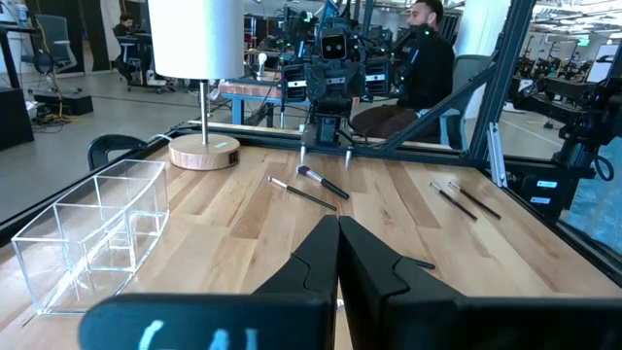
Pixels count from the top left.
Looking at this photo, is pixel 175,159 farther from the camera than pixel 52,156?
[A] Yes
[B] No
[B] No

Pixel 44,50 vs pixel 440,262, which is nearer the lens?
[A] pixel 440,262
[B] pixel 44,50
[A] pixel 440,262

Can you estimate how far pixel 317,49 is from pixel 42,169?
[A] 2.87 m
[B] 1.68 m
[A] 2.87 m

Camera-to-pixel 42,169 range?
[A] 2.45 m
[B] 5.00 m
[A] 2.45 m

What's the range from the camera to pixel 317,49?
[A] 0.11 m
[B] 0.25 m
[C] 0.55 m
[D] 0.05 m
[C] 0.55 m

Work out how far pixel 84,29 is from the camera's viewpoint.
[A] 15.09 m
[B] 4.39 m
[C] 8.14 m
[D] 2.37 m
[B] 4.39 m

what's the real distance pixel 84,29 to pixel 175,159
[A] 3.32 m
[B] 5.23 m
[B] 5.23 m

